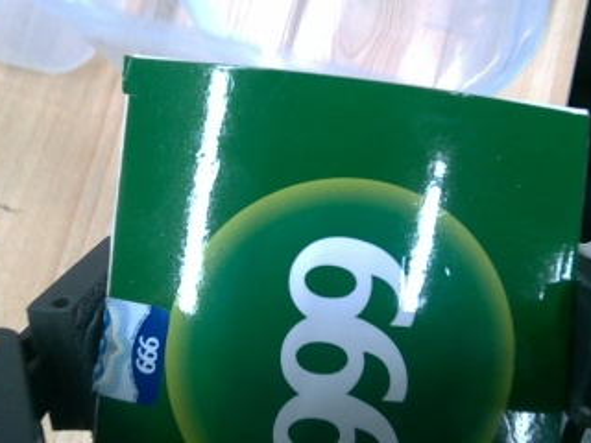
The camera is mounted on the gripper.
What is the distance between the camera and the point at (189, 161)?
2.6in
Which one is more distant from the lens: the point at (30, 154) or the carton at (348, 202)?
the point at (30, 154)
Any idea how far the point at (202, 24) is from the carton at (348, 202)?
8.6in
